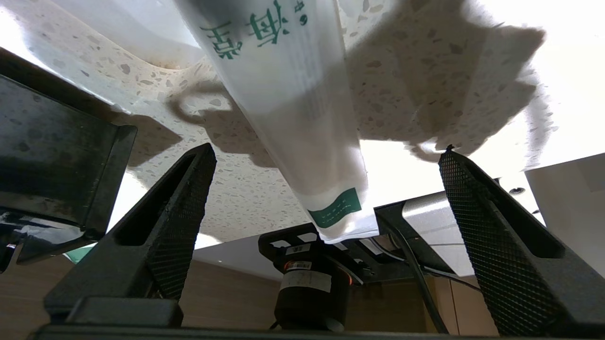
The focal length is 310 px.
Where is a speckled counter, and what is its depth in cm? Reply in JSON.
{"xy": [226, 198], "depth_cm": 18.8}
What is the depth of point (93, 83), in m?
0.108
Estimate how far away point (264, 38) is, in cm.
7.1
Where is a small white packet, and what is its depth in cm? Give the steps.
Position in the image: (303, 117)
Edges: (250, 124), (345, 64)
Size in pixels = √((345 - 250)² + (124 - 64)²) = 112 px
Real size ≈ 3.6 cm
Depth = focal length · real size / size in pixels = 310 · 3.6 / 112 = 10.0 cm
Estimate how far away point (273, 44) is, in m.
0.073
